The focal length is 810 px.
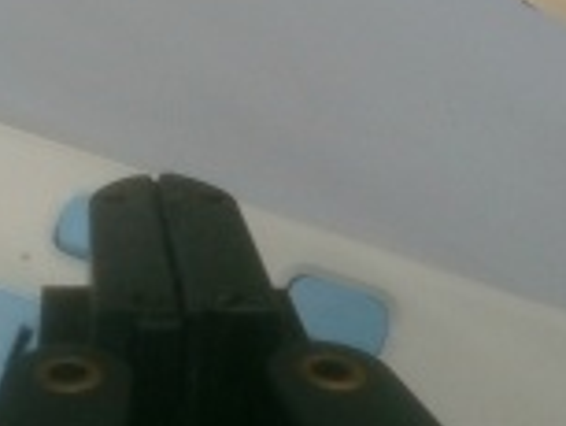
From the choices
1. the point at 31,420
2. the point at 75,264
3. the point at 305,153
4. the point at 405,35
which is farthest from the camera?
the point at 405,35

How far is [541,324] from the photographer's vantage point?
15.6 cm

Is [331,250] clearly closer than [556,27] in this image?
Yes

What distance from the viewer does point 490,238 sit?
19.9cm

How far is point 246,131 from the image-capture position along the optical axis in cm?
19.8

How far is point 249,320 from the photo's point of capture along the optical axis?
0.274ft

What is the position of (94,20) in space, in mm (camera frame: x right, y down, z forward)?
(-48, -50, 203)

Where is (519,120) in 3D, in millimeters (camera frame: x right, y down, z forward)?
(56, -23, 216)

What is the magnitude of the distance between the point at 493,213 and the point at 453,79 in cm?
3.8

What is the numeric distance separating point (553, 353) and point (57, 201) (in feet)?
0.30

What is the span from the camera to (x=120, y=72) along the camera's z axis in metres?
0.20

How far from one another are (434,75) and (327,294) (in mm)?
90

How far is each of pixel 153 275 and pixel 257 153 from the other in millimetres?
110

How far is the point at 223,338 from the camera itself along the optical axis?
3.26 inches

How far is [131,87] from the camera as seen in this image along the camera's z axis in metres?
0.20

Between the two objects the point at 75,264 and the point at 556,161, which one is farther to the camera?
the point at 556,161

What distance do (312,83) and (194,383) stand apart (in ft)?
0.45

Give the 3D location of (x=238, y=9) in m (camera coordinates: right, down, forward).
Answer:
(-0.012, -0.054, 0.214)

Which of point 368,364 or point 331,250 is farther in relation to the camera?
point 331,250

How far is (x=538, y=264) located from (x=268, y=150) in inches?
2.54

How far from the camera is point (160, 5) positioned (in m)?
0.21

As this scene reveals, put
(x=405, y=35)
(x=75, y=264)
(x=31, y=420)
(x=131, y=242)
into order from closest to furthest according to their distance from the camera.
(x=31, y=420), (x=131, y=242), (x=75, y=264), (x=405, y=35)

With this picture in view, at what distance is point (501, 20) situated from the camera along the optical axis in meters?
0.23
